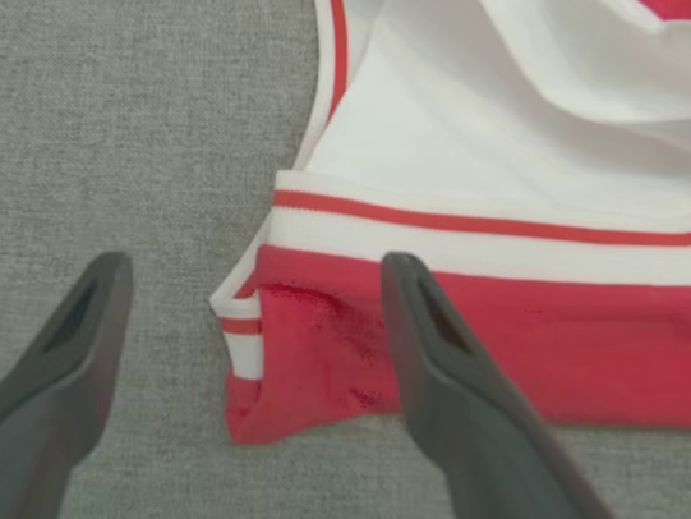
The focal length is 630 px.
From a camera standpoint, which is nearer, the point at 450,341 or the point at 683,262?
the point at 450,341

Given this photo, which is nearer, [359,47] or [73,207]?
[73,207]

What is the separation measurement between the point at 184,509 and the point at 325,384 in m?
0.045

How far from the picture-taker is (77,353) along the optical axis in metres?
0.077

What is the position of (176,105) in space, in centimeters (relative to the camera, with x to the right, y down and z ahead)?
(-4.5, -4.2, 16.3)

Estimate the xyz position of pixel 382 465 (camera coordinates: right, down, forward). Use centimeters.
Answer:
(0.9, 4.9, 15.3)

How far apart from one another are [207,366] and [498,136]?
0.295ft

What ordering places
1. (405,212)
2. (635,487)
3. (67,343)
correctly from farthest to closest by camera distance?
(635,487)
(405,212)
(67,343)

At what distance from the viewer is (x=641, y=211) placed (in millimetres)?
159

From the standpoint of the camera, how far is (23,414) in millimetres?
68

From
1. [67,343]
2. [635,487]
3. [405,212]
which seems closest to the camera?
[67,343]

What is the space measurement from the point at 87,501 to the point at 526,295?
111 mm

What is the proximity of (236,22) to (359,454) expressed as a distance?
12.2cm

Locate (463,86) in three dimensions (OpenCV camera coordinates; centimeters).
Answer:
(2.9, -4.4, 16.0)

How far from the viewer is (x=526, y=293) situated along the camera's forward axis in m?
0.146

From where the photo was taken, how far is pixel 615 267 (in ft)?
0.499

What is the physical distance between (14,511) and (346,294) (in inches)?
3.28

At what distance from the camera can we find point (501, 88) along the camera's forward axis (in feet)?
0.523

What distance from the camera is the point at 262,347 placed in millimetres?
139

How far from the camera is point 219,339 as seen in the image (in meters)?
0.149

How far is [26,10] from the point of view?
0.165 m
